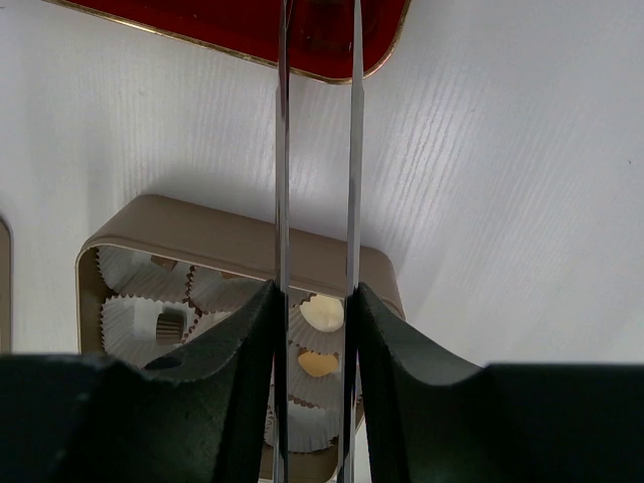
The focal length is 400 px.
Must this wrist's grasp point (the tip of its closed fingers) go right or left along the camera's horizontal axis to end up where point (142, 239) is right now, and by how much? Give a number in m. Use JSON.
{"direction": "left", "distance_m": 0.091}

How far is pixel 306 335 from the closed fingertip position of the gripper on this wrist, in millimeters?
129

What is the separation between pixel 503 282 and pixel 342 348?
122mm

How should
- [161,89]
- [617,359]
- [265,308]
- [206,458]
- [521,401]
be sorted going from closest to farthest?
[521,401] < [206,458] < [265,308] < [161,89] < [617,359]

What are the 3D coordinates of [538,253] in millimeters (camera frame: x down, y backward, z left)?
(8, -263, -144)

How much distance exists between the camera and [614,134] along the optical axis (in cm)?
22.4

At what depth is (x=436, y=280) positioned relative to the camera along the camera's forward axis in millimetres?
274

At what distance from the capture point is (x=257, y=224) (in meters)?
0.247

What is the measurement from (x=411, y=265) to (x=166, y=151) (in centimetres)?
17.2

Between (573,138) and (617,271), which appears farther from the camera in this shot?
(617,271)

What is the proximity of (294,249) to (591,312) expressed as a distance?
225 millimetres

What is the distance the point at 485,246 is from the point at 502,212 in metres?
0.025

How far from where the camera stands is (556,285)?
27.5cm

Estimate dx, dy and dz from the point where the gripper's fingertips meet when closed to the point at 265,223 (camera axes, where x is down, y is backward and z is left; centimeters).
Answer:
(-2.9, -10.2, 3.4)

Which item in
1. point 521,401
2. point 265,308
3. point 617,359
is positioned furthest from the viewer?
point 617,359

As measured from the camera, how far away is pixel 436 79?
212 mm

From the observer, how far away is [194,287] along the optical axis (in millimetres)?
254

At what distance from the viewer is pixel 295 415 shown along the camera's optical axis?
308mm

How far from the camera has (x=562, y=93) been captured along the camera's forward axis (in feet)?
0.700

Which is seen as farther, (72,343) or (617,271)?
(72,343)

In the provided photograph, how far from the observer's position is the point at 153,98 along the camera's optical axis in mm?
218

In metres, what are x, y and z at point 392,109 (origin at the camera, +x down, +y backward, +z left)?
(-0.074, -0.219, -0.039)

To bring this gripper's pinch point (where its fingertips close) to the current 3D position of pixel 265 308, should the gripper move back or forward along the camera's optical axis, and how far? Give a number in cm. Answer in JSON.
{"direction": "back", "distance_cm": 3.6}

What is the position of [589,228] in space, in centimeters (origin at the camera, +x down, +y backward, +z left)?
(-0.8, -25.3, -17.2)

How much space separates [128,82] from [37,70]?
49 millimetres

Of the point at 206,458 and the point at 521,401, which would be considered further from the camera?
the point at 206,458

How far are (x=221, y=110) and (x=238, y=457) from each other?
19.2cm
